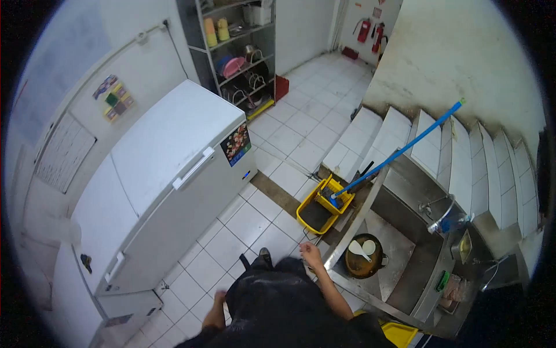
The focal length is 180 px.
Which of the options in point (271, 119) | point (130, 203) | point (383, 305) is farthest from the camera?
point (271, 119)

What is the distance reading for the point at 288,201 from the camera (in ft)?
5.237

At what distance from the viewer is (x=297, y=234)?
1.474m

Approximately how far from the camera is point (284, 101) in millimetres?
2004

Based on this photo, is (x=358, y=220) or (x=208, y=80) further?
(x=208, y=80)

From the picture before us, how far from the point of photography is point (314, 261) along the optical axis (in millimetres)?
557

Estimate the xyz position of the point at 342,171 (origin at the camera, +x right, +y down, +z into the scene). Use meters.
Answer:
(0.524, -0.012, 1.421)

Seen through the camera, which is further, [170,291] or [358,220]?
[170,291]

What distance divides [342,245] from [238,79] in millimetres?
1530

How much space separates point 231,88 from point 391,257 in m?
1.851

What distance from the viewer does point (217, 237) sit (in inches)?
56.35

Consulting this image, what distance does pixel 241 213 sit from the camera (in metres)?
1.528

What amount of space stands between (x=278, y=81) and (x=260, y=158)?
897 millimetres

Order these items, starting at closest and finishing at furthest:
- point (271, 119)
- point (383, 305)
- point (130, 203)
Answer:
point (383, 305) → point (130, 203) → point (271, 119)

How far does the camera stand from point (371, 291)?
826mm

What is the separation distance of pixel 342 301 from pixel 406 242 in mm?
898

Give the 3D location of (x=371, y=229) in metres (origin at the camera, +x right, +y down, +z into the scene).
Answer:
(0.603, 0.367, 1.010)

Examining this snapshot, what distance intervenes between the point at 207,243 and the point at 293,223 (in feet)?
2.593

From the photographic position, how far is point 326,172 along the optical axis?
1480 mm

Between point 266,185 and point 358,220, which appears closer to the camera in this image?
point 358,220

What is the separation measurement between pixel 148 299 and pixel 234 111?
6.529ft

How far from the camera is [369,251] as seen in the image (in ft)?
2.922

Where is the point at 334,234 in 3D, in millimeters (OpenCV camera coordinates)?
(453, 499, 1345)
